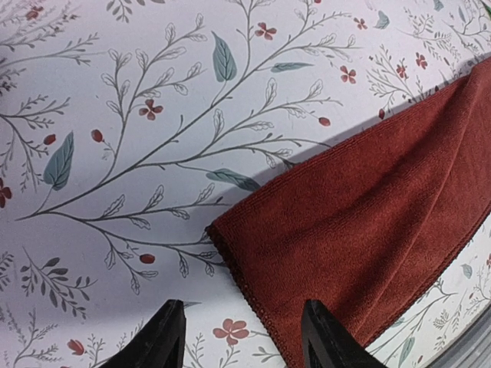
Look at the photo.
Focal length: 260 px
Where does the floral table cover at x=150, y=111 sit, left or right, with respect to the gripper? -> left
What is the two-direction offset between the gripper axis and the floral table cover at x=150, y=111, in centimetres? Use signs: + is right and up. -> -5.1, +6.4
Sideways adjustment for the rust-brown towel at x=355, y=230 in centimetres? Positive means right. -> +6.6
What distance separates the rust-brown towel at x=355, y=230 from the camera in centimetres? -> 14.2
